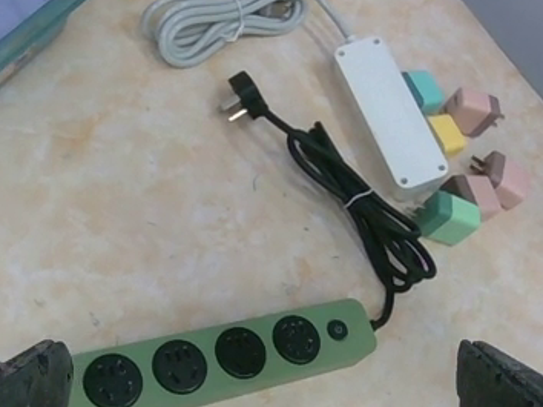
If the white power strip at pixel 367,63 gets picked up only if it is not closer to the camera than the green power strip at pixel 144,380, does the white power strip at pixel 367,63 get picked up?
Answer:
yes
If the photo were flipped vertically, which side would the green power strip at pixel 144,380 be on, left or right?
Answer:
left
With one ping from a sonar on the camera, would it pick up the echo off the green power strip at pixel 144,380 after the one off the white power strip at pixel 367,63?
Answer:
no
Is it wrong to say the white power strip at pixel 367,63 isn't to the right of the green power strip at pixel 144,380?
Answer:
yes
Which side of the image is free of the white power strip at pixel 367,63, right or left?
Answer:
left
